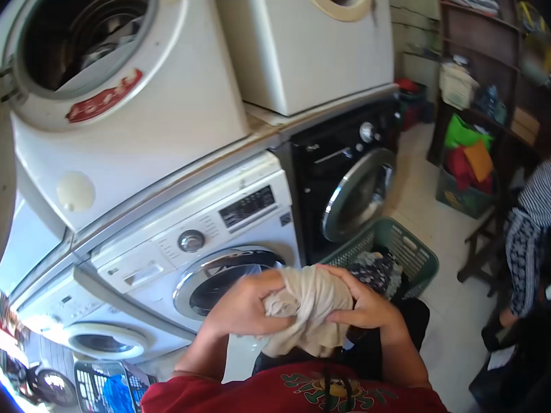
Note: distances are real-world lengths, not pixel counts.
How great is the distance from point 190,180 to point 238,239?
0.220 meters

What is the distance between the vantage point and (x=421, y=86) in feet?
5.841

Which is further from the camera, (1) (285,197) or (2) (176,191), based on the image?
(1) (285,197)

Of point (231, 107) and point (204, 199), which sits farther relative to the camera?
point (204, 199)

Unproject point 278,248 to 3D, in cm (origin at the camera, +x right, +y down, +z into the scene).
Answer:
(1.1, 14.6, 72.1)

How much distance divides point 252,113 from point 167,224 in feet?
1.410

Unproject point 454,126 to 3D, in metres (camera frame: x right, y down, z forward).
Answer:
(1.464, -0.627, 1.173)

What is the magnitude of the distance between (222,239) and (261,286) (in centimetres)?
32.7

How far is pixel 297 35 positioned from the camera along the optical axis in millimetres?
501

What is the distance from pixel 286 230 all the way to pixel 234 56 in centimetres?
54.7

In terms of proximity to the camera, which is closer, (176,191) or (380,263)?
(176,191)

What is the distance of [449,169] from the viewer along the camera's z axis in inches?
42.63

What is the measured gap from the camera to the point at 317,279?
0.266 m

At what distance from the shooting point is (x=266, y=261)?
819 mm

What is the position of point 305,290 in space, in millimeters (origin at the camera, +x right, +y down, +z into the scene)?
(38, 109, 257)

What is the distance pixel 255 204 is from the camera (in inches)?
21.50

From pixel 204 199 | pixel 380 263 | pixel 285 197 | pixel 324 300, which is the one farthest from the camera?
pixel 380 263

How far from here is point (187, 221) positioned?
0.481 m

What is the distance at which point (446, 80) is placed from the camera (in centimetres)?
99.7

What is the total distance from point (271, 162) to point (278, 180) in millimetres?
50

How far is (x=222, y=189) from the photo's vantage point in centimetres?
51.0

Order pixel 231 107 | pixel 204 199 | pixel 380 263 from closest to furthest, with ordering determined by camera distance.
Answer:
pixel 231 107
pixel 204 199
pixel 380 263

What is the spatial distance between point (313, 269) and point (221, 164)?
34.4 cm
